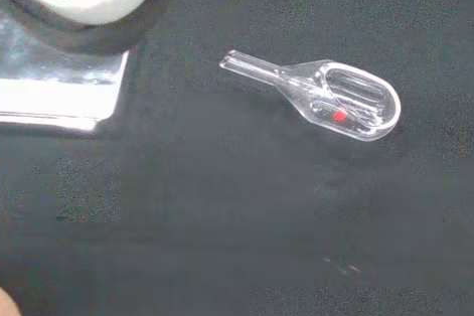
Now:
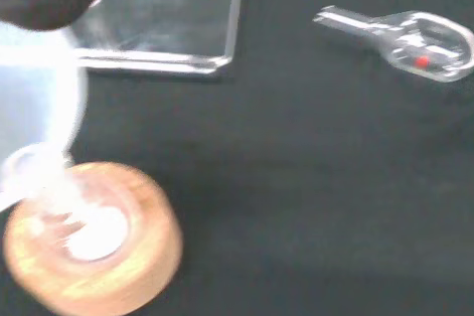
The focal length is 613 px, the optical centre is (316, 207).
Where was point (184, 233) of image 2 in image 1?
out of view
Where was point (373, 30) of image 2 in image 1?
[284, 79]
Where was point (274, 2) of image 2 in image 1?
[174, 42]
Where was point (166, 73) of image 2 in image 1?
[38, 128]
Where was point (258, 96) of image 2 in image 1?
[145, 155]
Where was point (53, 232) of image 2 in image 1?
out of view
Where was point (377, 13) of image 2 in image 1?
[292, 57]
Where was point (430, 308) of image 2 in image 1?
out of view
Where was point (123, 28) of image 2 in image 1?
out of view
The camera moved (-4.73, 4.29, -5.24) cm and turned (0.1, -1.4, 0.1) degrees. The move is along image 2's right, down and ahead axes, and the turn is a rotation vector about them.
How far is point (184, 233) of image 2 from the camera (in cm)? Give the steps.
In image 1: out of view, so can't triangulate
Depth by eye ≈ 34.1 cm
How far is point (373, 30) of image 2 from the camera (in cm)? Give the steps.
In image 1: (284, 79)
Lens distortion: small
With the camera's turn undone = (284, 79) rotated by (-0.1, 1.4, -0.1) degrees = (299, 80)
Shift in x = 299 - 373 = -74 px
Pixels from centre = 299 - 316 = -17 px
Depth = (focal length · move right - pixels from centre · move ahead) / shift = (613 · (-4.73) - (-17) · (-5.24)) / (-74) = (-2899.49 - 89.08) / (-74) = -2988.57 / (-74) = 40.4 cm
